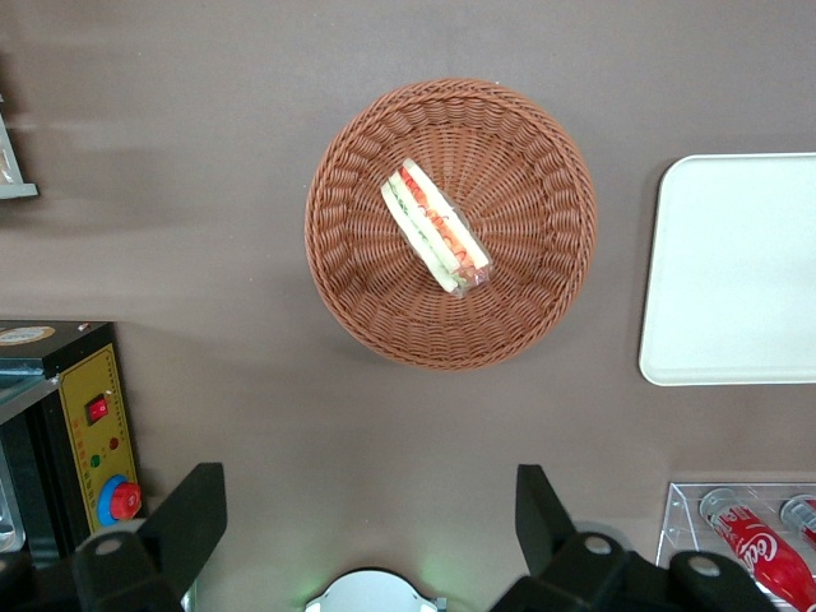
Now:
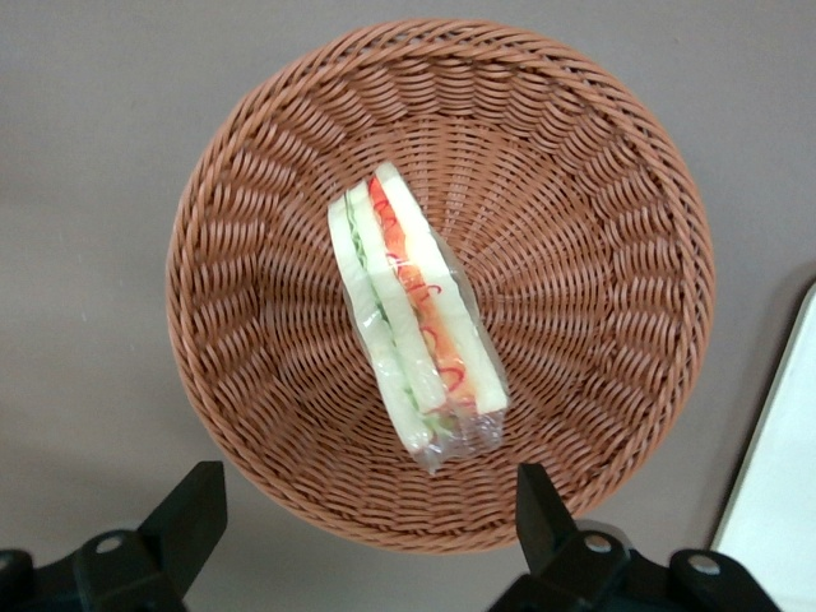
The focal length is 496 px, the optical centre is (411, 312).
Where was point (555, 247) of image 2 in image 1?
[508, 185]
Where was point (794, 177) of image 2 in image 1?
[639, 116]
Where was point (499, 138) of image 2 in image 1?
[465, 130]
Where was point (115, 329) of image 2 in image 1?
[269, 283]
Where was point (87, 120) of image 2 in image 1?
[236, 167]
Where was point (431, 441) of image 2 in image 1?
[457, 286]
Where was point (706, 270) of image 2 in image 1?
[587, 182]
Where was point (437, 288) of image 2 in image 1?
[447, 217]
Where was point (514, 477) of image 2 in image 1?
[511, 320]
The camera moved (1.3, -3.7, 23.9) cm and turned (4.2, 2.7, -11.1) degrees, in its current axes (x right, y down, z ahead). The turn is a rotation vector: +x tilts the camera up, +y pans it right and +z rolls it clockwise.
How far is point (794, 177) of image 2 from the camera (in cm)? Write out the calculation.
In image 1: (639, 116)
Lens distortion: small
Corrected for the turn = (639, 116) rotated by (-4.2, -2.7, 11.1) degrees = (635, 203)
Shift in x = 635 − 794 = -159 px
Pixels from centre = 635 − 411 = 224 px
Depth = (focal length × move right − pixels from centre × move ahead) ÷ shift = (496 × 1.3 − 224 × 23.9) ÷ (-159) = (644.8 − 5353.6) ÷ (-159) = -4708.8 ÷ (-159) = 29.6 cm
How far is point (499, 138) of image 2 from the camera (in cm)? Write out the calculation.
In image 1: (465, 130)
Lens distortion: small
Corrected for the turn = (465, 130) rotated by (-4.2, -2.7, 11.1) degrees = (470, 182)
Shift in y = 182 − 138 = 44 px
Pixels from centre = 182 − 312 = -130 px
Depth = (focal length × move down − pixels from centre × move ahead) ÷ shift = (496 × (-3.7) − (-130) × 23.9) ÷ 44 = (-1835.2 − (-3107)) ÷ 44 = 1271.8 ÷ 44 = 28.9 cm
